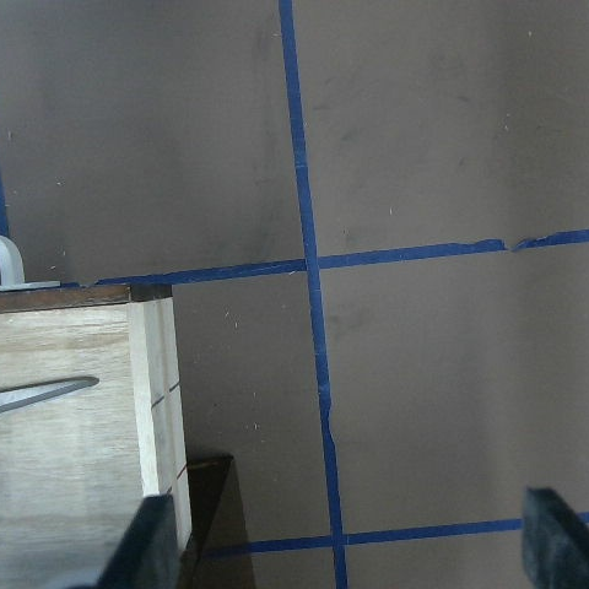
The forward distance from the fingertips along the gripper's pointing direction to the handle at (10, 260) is 0.158 m.
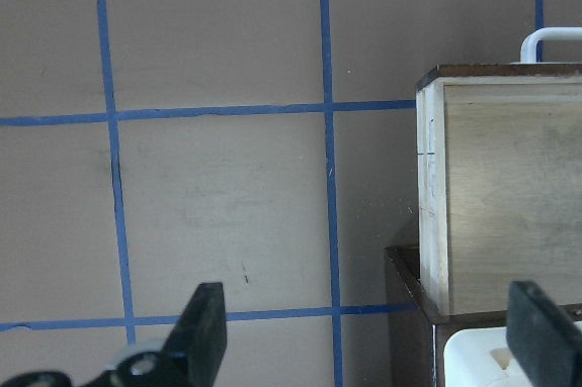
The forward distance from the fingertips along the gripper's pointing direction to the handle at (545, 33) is 0.251 m.
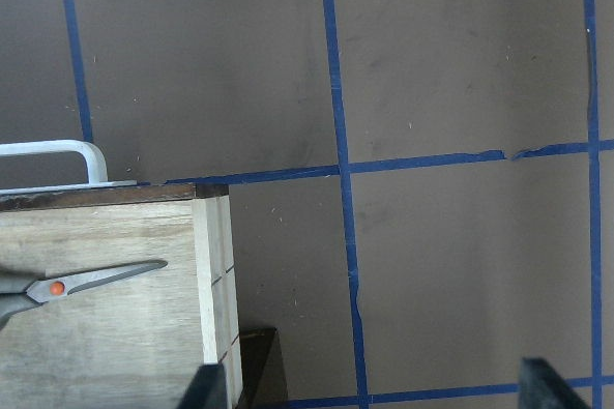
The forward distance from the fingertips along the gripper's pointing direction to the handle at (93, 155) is 0.166 m.
